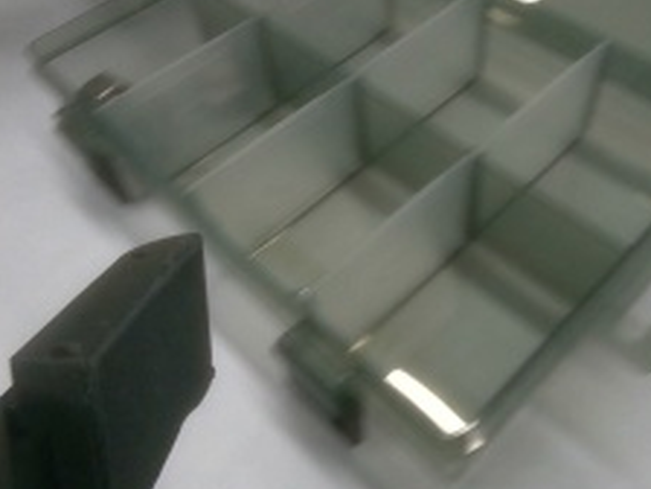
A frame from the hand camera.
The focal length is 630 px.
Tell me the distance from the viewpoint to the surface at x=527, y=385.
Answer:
5.3 in.
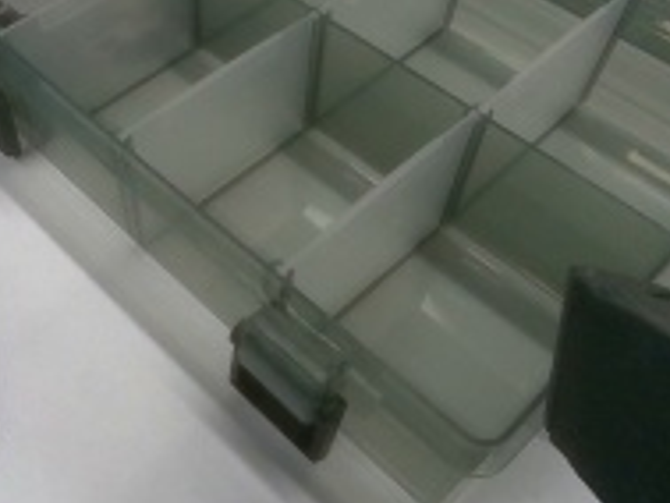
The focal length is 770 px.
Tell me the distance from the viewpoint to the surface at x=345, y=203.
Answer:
8.3 in.
